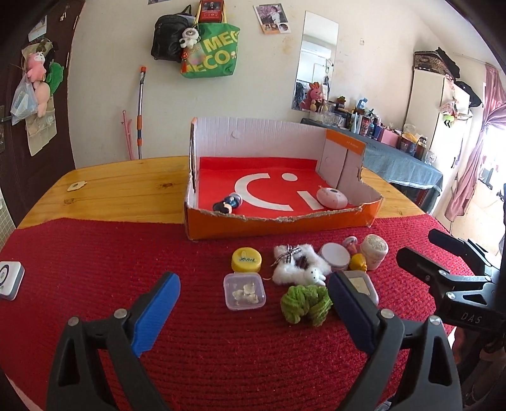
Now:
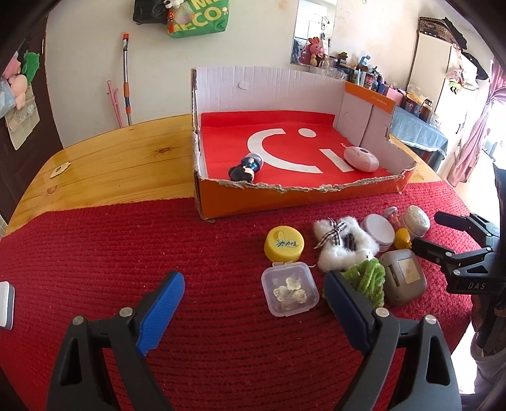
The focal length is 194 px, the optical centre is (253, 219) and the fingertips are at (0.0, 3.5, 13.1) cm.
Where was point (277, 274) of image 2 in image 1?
[236, 280]
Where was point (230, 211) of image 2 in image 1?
[209, 235]
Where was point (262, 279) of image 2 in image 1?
[224, 283]
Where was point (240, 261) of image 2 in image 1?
[213, 270]
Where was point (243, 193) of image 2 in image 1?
[217, 220]
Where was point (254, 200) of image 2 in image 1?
[226, 227]
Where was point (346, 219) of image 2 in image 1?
[303, 246]
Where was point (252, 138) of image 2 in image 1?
[240, 181]
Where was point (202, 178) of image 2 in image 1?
[189, 207]
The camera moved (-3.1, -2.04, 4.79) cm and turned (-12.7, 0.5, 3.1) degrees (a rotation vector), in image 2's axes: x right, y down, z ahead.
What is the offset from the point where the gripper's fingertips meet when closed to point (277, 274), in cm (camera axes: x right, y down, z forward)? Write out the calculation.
In image 1: (236, 280)
Lens distortion: small
With the camera's turn undone = (236, 280) rotated by (12.7, -0.5, -3.1) degrees = (237, 236)
Shift in x = 237 - 277 = -40 px
Pixels from centre = 237 - 253 = -16 px
Depth = (focal length * move right - pixels from centre * move ahead) / shift = (194 * (-3.1) - (-16) * 4.79) / (-40) = (-601.4 - (-76.64)) / (-40) = -524.76 / (-40) = 13.1 cm
Right of the camera ~ 1.7 cm
Down from the camera ~ 3.9 cm
From the fingertips = (right, down, depth) - fingertips = (1.7, 3.9, 13.1) - (0.0, 3.5, 13.1) = (1.7, 0.4, 0.0) cm
Is that point where the fingertips would close? yes
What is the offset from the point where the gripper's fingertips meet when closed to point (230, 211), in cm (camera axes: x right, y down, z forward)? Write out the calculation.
In image 1: (209, 235)
Lens distortion: small
With the camera's turn undone = (209, 235) rotated by (12.7, -0.5, -3.1) degrees = (207, 194)
Shift in x = 207 - 230 = -23 px
Pixels from centre = 207 - 253 = -46 px
Depth = (focal length * move right - pixels from centre * move ahead) / shift = (194 * (-3.1) - (-46) * 4.79) / (-23) = (-601.4 - (-220.34)) / (-23) = -381.06 / (-23) = 16.6 cm
Right of the camera = (x - centre x) * depth / focal length = (230 - 253) * 16.6 / 194 = -2.0 cm
Down from the camera = (y - centre y) * depth / focal length = (211 - 219) * 16.6 / 194 = -0.7 cm
From the fingertips = (right, down, depth) - fingertips = (-2.0, -0.7, 16.6) - (0.0, 3.5, 13.1) = (-2.0, -4.2, 3.5) cm
Is that point where the fingertips would close? no
